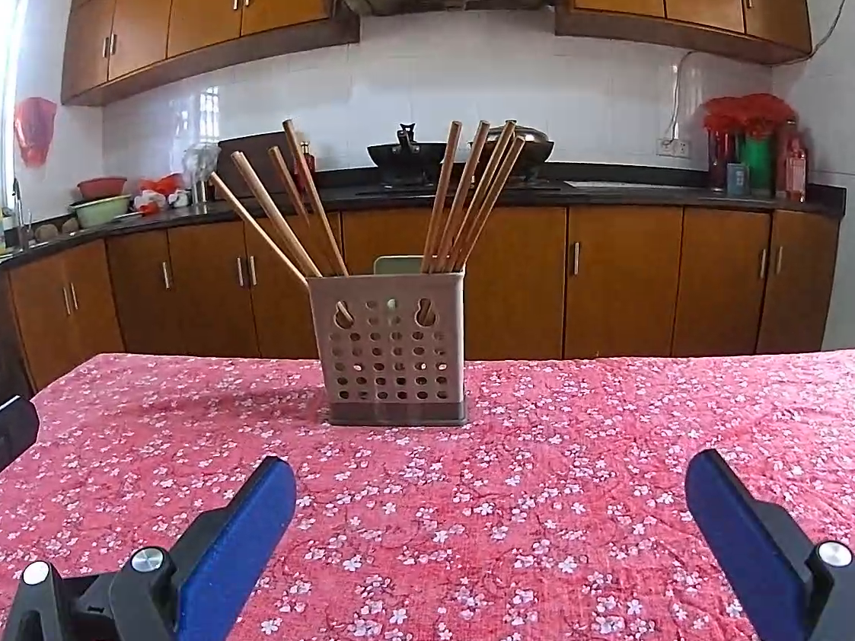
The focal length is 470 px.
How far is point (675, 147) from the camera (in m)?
2.041
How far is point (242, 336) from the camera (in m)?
1.677
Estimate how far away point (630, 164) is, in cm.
206.5
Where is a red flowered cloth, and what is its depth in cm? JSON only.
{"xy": [490, 616], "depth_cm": 22.9}
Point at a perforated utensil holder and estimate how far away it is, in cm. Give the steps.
Location: (393, 348)
Edge pixels: (321, 352), (463, 348)
Size in pixels = sqrt((463 - 321)^2 + (352 - 348)^2) = 142 px
Real size ≈ 13.0 cm
Distance = focal length * real size / size in pixels = 470 * 13.0 / 142 = 43.0 cm
